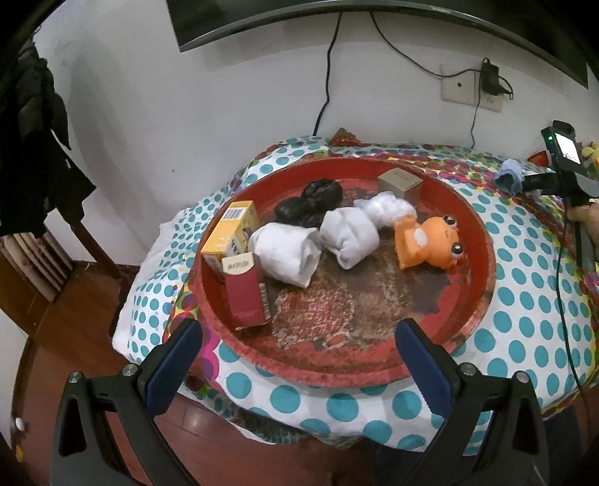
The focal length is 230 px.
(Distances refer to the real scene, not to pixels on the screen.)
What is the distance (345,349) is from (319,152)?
0.353 meters

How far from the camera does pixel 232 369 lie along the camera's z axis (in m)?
0.180

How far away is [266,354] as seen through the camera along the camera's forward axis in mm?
185

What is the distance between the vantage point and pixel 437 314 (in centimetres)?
17.8

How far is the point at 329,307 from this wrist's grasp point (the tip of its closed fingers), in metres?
0.085

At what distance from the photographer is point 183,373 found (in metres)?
0.081

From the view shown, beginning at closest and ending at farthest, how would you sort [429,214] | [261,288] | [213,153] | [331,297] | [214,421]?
[261,288], [331,297], [429,214], [213,153], [214,421]

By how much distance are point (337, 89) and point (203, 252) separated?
0.423 m

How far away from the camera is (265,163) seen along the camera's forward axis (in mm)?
406

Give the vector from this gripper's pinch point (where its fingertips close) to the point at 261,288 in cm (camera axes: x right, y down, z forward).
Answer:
(-3.2, -0.5, 6.4)

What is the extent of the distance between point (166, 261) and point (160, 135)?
1.220 ft

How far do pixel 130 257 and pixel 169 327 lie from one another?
1196 mm

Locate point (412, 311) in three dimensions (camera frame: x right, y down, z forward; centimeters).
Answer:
(10.4, 5.2, 18.8)

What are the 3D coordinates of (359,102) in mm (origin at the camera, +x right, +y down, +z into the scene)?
(130, -322, 401)

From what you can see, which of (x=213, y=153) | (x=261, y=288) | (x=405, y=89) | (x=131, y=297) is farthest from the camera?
(x=213, y=153)

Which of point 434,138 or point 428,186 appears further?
point 434,138

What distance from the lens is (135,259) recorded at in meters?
1.081

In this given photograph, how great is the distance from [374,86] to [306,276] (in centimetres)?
42.6

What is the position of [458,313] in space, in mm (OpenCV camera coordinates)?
(148, 55, 171)

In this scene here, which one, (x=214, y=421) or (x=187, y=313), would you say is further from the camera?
(x=214, y=421)

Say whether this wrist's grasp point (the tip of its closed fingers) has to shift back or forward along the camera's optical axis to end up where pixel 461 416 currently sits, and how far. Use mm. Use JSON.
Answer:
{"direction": "back", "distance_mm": 89}

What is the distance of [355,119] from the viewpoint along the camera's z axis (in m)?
0.431

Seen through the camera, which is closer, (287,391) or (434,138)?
(287,391)

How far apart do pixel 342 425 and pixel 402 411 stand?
0.046 m

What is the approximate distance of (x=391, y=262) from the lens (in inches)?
9.12

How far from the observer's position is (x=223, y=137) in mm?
514

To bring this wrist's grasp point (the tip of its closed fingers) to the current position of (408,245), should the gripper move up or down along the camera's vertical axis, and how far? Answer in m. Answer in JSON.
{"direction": "up", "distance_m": 0.042}
